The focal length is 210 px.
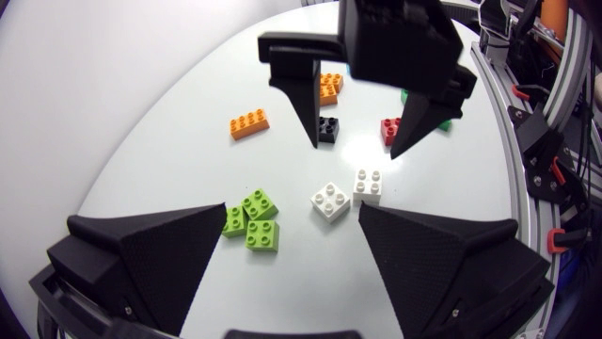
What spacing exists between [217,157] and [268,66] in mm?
282

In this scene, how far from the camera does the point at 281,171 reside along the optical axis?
0.28 metres

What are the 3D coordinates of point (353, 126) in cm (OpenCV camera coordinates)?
(9.1, -3.9, 30.3)

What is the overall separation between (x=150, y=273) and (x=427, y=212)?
24.6 cm

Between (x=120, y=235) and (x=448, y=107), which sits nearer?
(x=120, y=235)

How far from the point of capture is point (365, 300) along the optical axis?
16.1 cm

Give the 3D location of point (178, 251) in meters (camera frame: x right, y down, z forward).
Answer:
(-0.041, 0.035, 0.063)

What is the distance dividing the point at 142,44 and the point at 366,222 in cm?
74.8

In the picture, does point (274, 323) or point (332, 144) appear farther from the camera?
point (332, 144)

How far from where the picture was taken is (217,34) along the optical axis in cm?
75.6

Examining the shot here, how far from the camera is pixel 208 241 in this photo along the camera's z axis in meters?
0.09

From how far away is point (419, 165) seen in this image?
0.23m

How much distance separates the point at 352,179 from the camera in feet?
0.82

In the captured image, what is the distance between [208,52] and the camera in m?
0.75

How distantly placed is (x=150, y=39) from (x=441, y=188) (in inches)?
32.24

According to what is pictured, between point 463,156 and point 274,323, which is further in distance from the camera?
point 463,156

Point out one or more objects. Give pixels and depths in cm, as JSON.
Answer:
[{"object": "single orange brick", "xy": [250, 122], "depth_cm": 33.5}]

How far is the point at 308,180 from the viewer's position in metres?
0.27
